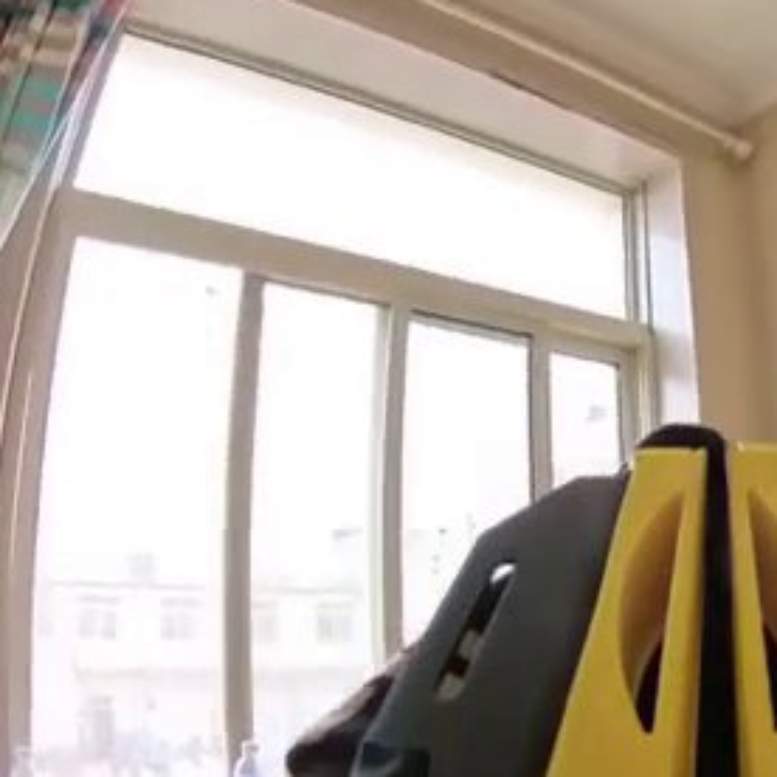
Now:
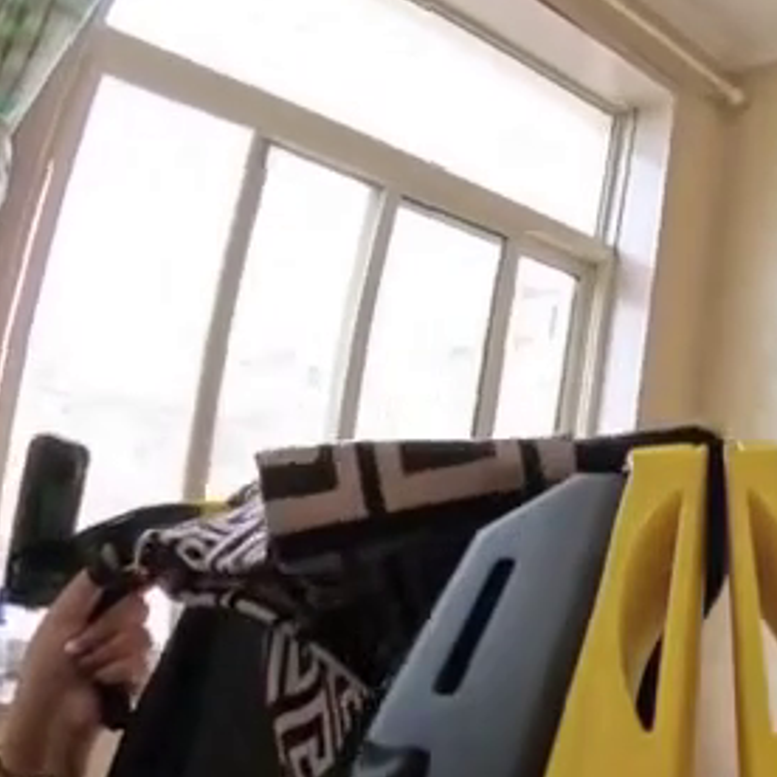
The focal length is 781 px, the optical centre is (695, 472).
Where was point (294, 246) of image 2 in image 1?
[305, 379]
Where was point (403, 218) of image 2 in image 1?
[417, 332]
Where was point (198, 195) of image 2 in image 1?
[194, 343]
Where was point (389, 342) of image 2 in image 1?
[424, 460]
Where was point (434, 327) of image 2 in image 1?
[471, 440]
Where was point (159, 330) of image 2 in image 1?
[173, 490]
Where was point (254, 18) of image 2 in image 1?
[227, 157]
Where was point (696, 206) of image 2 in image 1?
[725, 268]
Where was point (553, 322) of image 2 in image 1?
[598, 414]
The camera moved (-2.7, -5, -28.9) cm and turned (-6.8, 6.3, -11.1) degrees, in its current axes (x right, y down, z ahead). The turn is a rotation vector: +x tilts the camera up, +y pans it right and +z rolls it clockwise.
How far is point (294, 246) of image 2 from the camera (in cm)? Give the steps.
Match in image 1: (305, 379)
Lens distortion: too large to triangulate
Depth: about 249.7 cm
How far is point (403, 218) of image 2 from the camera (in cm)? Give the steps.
Match in image 1: (417, 332)
Lens distortion: too large to triangulate
Depth: about 285.4 cm
